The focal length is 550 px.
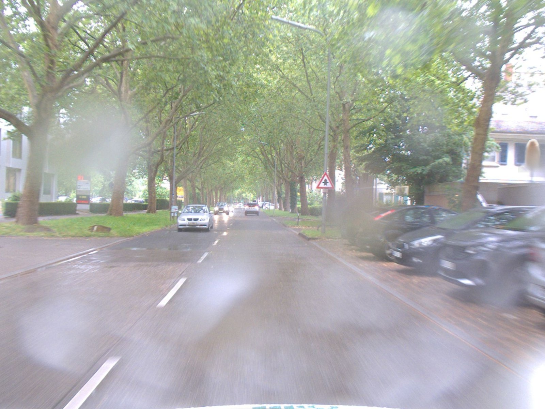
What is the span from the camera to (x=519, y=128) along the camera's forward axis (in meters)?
38.3

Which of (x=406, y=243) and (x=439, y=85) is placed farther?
(x=439, y=85)

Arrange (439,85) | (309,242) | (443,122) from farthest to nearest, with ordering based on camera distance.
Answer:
(443,122) > (439,85) > (309,242)

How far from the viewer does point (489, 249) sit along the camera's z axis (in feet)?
27.8

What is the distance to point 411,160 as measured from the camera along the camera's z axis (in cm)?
3718

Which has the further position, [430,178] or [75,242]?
[430,178]

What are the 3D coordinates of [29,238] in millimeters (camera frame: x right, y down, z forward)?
(-8638, 1159, 19502)

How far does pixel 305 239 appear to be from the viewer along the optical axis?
24019mm

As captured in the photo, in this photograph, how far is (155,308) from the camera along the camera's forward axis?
7.99 m

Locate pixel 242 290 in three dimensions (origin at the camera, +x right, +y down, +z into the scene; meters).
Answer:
(-0.53, 1.43, 9.63)

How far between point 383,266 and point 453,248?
4.06 meters

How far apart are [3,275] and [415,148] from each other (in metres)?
29.4

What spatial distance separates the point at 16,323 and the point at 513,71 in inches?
952

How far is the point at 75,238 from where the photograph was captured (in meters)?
21.0

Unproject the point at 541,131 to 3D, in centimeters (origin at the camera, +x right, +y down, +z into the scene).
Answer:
(1865, -480, 3828)

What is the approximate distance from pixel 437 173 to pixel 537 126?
384 inches

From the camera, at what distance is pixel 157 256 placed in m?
15.2

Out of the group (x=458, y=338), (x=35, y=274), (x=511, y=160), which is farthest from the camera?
(x=511, y=160)

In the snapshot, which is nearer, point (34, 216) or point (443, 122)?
point (34, 216)

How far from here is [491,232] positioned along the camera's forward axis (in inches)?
347

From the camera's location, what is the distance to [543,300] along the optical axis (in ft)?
22.4

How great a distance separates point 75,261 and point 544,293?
448 inches

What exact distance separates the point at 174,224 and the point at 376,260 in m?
24.5
